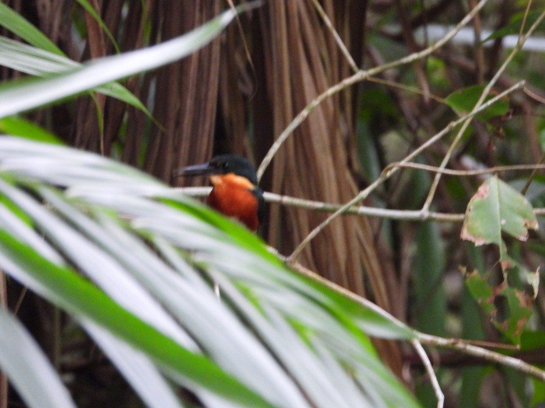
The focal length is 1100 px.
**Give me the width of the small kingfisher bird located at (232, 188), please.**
3.7 cm

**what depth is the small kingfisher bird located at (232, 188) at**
68.8 cm

